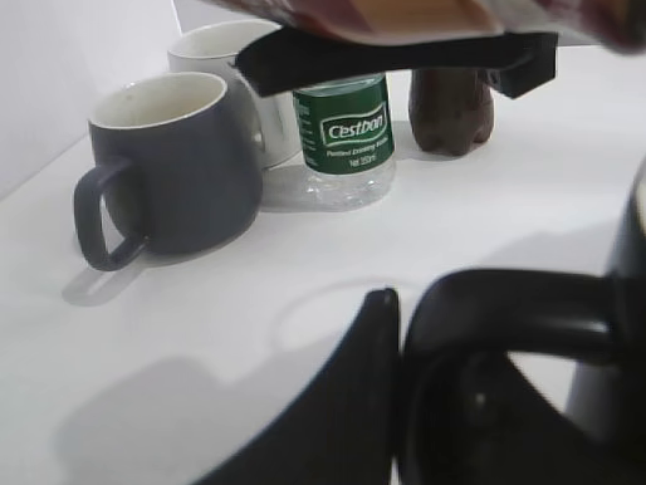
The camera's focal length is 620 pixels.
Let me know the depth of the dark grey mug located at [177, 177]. About 33.7 cm.
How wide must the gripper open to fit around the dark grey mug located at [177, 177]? That'd be about 10.0 cm.
